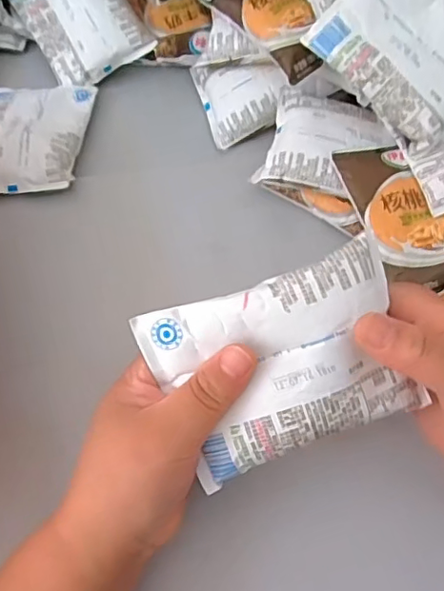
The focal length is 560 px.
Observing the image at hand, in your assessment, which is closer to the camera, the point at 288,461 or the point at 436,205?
the point at 288,461

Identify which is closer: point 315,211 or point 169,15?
point 315,211

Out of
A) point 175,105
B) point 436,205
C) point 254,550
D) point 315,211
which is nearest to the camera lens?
point 254,550

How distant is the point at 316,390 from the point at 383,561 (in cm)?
14.5

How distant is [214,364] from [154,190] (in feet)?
0.827

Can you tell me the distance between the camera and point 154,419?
0.264 metres

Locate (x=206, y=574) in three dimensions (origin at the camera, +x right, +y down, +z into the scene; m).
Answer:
(-0.009, 0.166, 0.327)

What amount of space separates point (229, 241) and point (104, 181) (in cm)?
11.9

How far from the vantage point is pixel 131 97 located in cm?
52.4

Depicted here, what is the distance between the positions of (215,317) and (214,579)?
0.550ft

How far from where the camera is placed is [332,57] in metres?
0.402

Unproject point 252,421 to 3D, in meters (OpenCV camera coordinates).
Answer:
(0.016, 0.063, 0.276)

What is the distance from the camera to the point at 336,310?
269 mm

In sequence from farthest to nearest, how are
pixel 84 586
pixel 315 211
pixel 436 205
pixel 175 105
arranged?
pixel 175 105
pixel 315 211
pixel 436 205
pixel 84 586

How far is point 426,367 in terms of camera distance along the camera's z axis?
0.811 feet

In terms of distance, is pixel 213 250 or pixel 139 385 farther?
pixel 213 250

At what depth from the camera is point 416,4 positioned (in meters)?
0.395

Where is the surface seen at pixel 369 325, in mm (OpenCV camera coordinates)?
(69, 14, 255)

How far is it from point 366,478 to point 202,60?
1.230ft

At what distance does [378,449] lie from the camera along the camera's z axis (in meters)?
0.349

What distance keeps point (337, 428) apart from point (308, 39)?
0.282 meters

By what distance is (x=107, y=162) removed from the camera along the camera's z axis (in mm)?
492

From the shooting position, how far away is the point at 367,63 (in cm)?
39.7
